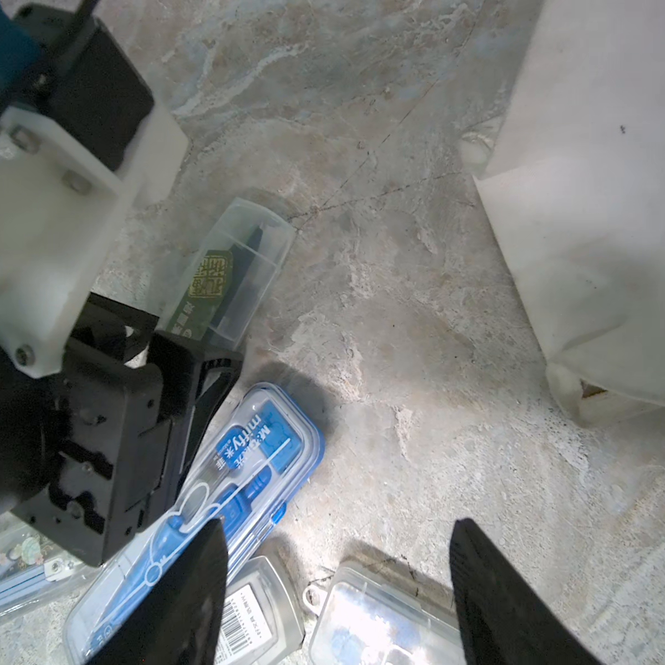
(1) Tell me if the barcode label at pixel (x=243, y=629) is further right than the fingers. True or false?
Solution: False
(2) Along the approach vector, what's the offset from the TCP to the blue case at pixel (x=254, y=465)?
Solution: Approx. 7.3 cm.
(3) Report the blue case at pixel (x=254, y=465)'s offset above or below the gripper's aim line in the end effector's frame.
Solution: The up/down move of the end effector in its own frame that lines it up with the blue case at pixel (x=254, y=465) is 5.0 cm down.
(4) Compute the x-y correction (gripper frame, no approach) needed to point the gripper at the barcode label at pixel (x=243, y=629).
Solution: Go 4.4 cm to the left and 12.1 cm down.
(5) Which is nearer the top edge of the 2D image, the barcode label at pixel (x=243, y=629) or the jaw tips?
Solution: The jaw tips are closer to the top edge than the barcode label at pixel (x=243, y=629).
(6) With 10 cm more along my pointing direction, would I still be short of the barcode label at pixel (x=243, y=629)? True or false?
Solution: False
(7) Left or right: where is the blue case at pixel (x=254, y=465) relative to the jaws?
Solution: My answer: left.
